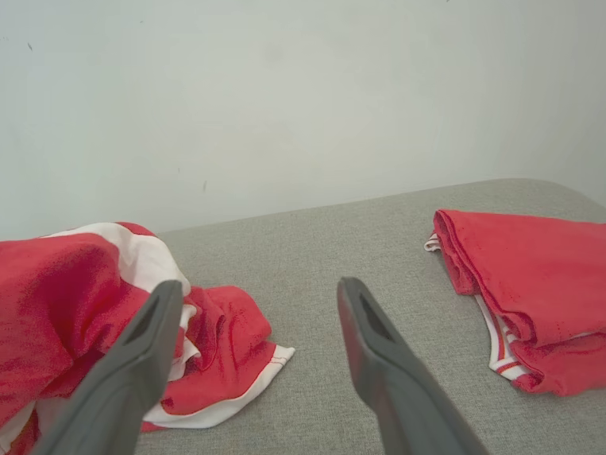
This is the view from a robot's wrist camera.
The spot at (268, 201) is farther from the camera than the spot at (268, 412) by 429 millimeters.
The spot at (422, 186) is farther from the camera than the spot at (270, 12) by 121 millimeters.
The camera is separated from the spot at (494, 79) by 609 millimeters.
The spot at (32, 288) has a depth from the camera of 185 millimeters.
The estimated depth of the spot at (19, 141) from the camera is 590 millimeters.
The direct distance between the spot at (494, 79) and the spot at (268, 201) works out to 376 millimeters.
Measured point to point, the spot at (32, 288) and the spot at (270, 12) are 490 millimeters apart.
